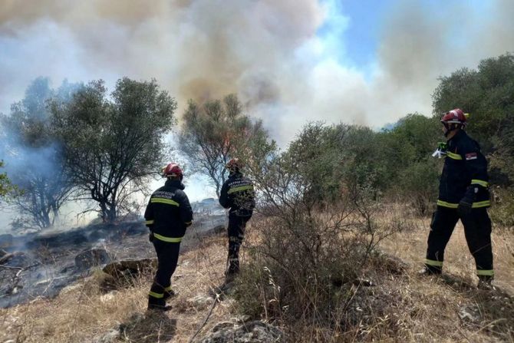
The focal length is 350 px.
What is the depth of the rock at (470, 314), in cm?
264.4
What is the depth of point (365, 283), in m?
3.053
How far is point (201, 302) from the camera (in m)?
3.838
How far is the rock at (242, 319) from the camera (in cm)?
283.8
